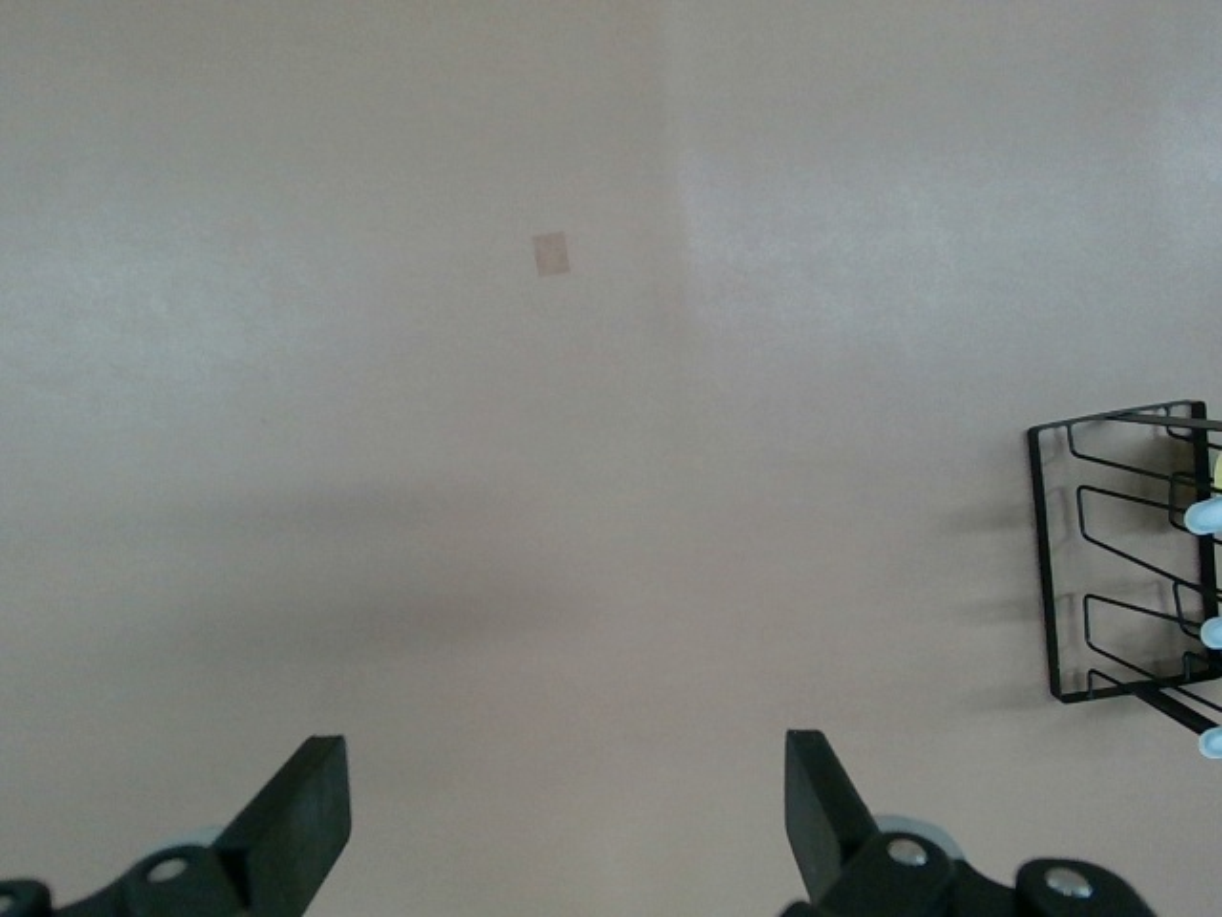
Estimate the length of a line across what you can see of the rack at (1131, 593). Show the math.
Physical size ≈ 22.7 cm
Opposite edges: (1124, 409), (1124, 694)
Apparent size = 694 − 409 = 285 px
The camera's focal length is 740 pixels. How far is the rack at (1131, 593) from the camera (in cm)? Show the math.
Distance = focal length × physical size / apparent size = 740 × 22.7 / 285 = 58.9 cm
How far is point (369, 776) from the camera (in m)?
0.60
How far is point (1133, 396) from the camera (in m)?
0.56
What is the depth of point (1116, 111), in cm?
53.5
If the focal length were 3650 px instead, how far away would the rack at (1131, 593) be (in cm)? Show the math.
Distance = focal length × physical size / apparent size = 3650 × 22.7 / 285 = 290.7 cm
